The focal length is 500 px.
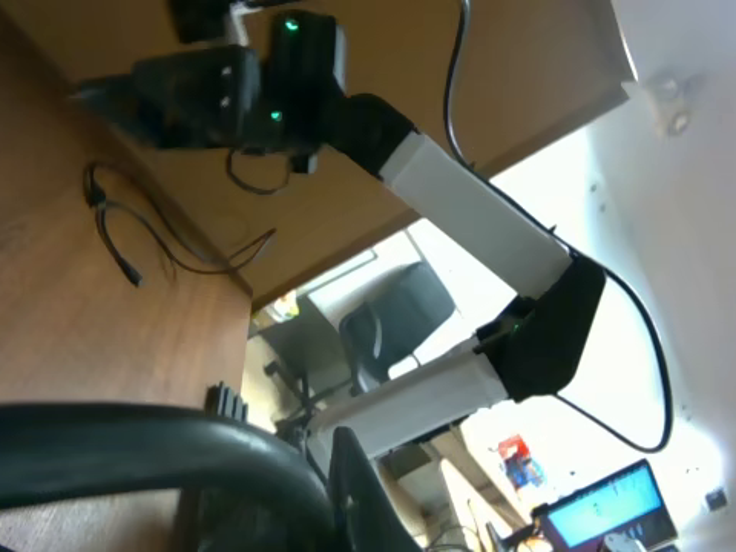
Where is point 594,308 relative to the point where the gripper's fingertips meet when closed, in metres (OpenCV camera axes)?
(0.197, -0.006, 0.338)

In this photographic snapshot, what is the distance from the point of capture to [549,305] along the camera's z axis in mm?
439

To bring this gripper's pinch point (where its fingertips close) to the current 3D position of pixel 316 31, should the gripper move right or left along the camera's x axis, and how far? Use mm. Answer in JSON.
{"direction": "left", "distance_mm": 36}

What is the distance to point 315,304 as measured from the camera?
114.71 inches

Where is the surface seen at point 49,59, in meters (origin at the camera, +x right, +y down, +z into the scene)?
(-0.516, -0.353, 0.762)

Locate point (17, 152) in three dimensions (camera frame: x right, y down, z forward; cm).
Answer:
(-43.1, -15.2, 57.5)

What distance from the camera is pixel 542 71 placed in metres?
0.84

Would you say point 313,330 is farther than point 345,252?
Yes

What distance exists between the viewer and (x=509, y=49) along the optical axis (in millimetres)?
823

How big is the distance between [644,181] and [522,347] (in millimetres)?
2772

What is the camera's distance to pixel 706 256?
9.886 ft

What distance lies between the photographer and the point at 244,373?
8.622ft

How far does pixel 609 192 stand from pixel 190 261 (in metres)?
2.59

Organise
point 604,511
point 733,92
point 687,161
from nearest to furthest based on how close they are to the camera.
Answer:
point 604,511
point 733,92
point 687,161

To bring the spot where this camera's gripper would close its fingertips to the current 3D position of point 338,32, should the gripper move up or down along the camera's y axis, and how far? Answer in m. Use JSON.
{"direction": "up", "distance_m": 0.248}

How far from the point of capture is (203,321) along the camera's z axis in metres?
0.77

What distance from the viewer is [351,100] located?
423 mm

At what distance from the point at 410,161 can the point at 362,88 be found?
0.46 meters

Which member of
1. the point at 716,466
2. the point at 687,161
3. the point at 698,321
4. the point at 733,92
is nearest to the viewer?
the point at 733,92

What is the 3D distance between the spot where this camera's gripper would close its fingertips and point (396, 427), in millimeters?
408

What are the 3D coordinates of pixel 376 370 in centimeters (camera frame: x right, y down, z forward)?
(4.0, 51.2, 271.7)

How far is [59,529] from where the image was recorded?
0.39 meters

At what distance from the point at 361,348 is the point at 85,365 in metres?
2.20

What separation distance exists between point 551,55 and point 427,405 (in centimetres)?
64.5

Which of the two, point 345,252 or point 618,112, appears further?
point 618,112

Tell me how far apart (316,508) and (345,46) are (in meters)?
0.84

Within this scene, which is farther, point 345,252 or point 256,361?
point 256,361
